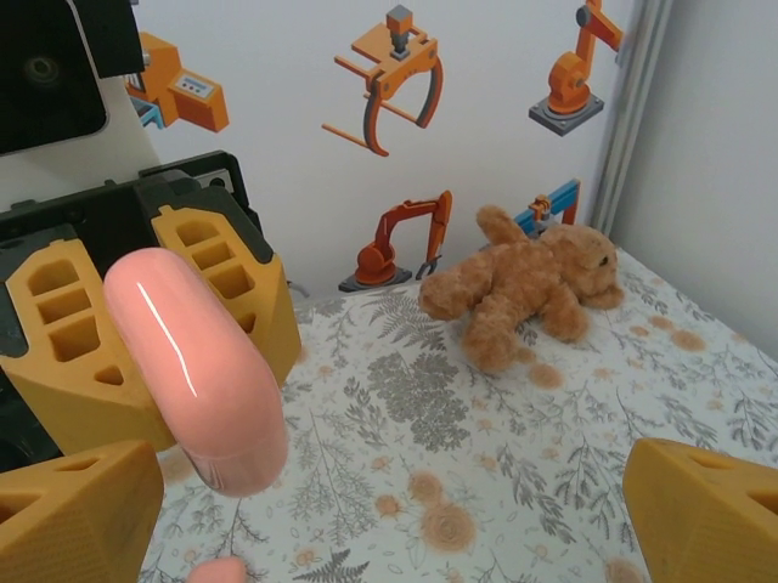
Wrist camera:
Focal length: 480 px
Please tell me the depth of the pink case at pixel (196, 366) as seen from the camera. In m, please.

0.090m from the camera.

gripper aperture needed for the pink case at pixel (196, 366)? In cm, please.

Best guess: 2.2cm.

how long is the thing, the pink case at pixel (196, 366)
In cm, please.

6.1cm or so.

